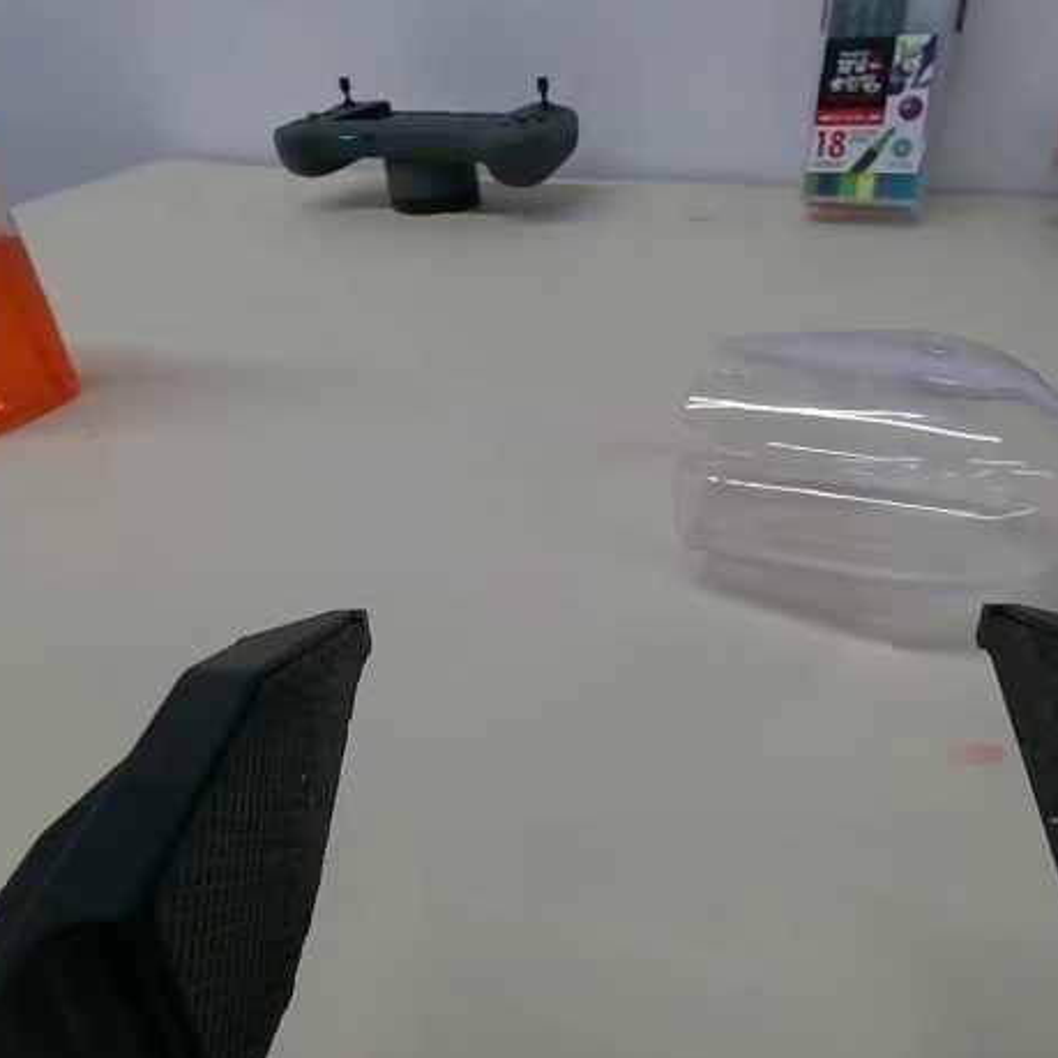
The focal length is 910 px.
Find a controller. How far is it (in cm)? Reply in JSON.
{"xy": [508, 139], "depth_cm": 55.9}
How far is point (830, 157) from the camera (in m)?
0.542
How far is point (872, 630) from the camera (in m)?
0.225
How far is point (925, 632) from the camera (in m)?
0.222
